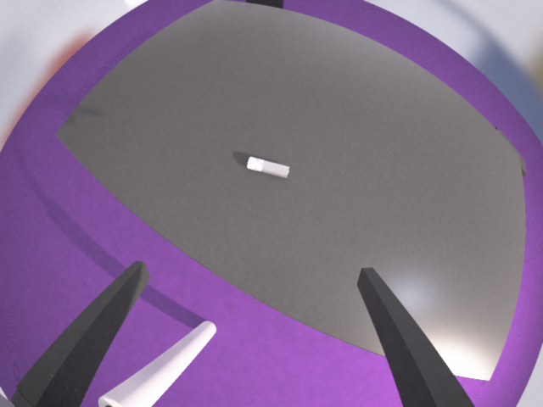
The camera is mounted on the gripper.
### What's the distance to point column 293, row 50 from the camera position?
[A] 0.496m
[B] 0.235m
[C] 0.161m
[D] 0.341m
A

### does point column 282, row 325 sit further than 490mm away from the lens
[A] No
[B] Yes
B

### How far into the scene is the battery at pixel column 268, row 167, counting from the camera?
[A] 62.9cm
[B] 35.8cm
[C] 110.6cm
B

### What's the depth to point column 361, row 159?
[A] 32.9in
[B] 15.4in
B

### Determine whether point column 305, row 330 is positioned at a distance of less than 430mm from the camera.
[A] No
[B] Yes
A

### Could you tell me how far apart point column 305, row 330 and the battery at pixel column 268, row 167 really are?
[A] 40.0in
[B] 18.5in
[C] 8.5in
A

